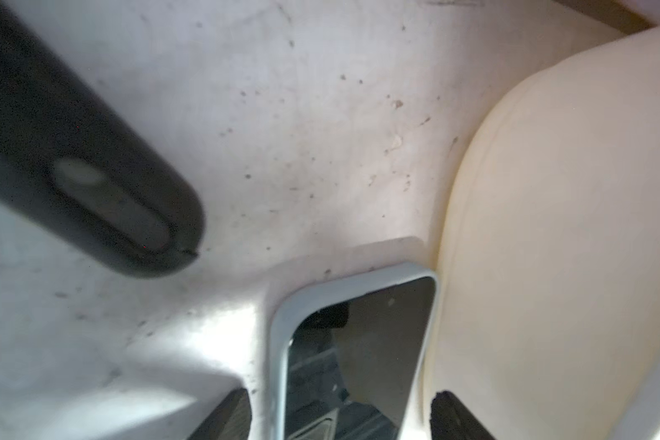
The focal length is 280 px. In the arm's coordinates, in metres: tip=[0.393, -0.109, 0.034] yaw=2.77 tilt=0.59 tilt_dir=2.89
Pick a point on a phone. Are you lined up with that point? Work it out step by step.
Phone: at (352, 369)
Spot straight below the gripper: (325, 381)
Gap right in the picture ≈ 0.012 m
Gap up in the picture ≈ -0.002 m
Picture right, in the arm's axes = (cos(yaw), sin(yaw)) = (cos(2.77), sin(2.77)) = (-0.932, 0.363)
Picture up, in the arm's axes = (-sin(yaw), cos(yaw)) = (-0.363, -0.932)
Move = gap right × picture right + gap up × picture up = 0.012 × (-0.932, 0.363) + (-0.002) × (-0.363, -0.932) = (-0.010, 0.006) m
Goal = tip + move = (0.393, -0.109) + (-0.010, 0.006) = (0.383, -0.103) m
Length of the move = √((-0.010)² + 0.006²) = 0.012 m
Lined up (within 0.02 m)? 0.012 < 0.02, so yes
